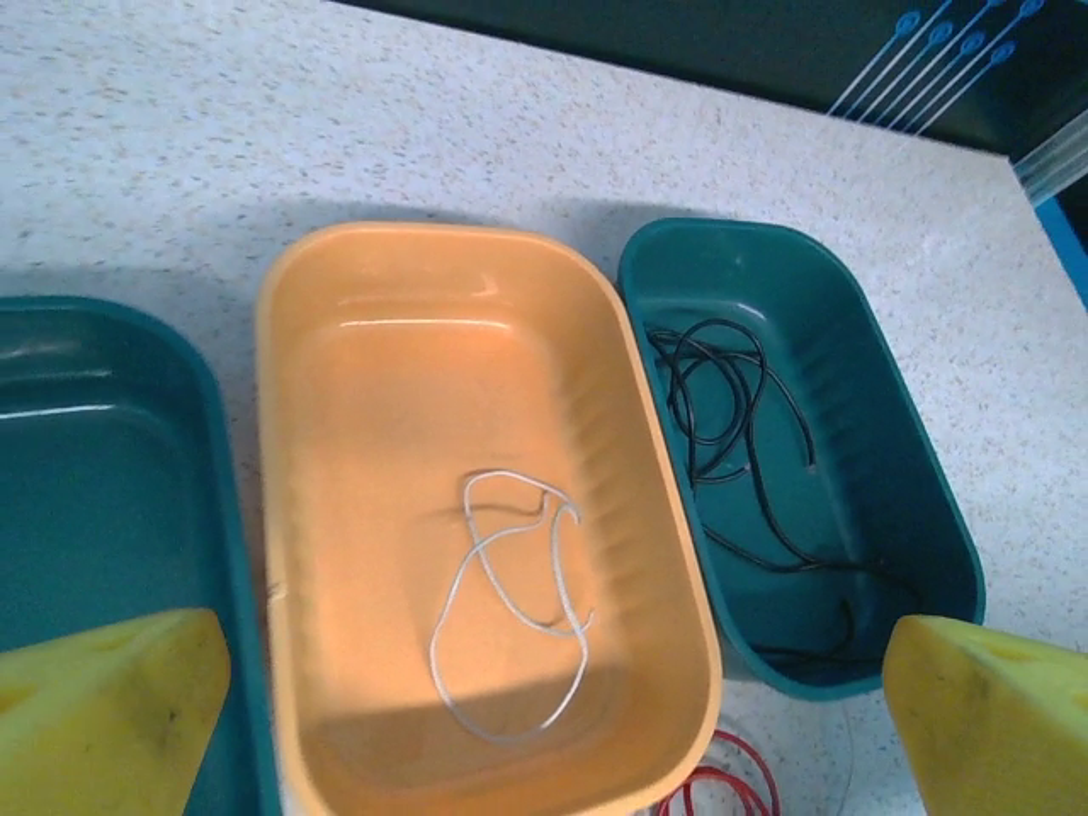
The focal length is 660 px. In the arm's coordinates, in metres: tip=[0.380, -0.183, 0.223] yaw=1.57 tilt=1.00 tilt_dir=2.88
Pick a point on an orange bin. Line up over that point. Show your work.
Orange bin: at (342, 340)
Spot straight below the gripper: (362, 709)
Gap right in the image ≈ -0.033 m
Gap up in the image ≈ 0.164 m
Image right, in the arm's axes = (cos(yaw), sin(yaw)) = (cos(1.57), sin(1.57)) = (0.001, 1.000)
Image up, in the arm's axes = (-sin(yaw), cos(yaw)) = (-1.000, 0.001)
Move = gap right × image right + gap up × image up = -0.033 × (0.001, 1.000) + 0.164 × (-1.000, 0.001) = (-0.164, -0.033) m
Goal = tip + move = (0.380, -0.183) + (-0.164, -0.033) = (0.216, -0.216) m
Distance to move = √((-0.164)² + (-0.033)²) = 0.167 m
Lined up already (within 0.02 m)? 0.167 ≥ 0.02, so no
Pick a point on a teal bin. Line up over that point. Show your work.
Teal bin: at (918, 493)
Spot straight below the gripper: (362, 709)
Gap right in the image ≈ 0.271 m
Gap up in the image ≈ 0.111 m
Image right, in the arm's axes = (cos(yaw), sin(yaw)) = (cos(1.57), sin(1.57)) = (0.001, 1.000)
Image up, in the arm's axes = (-sin(yaw), cos(yaw)) = (-1.000, 0.001)
Move = gap right × image right + gap up × image up = 0.271 × (0.001, 1.000) + 0.111 × (-1.000, 0.001) = (-0.111, 0.271) m
Goal = tip + move = (0.380, -0.183) + (-0.111, 0.271) = (0.269, 0.088) m
Distance to move = √((-0.111)² + 0.271²) = 0.293 m
Lined up already (within 0.02 m)? 0.293 ≥ 0.02, so no
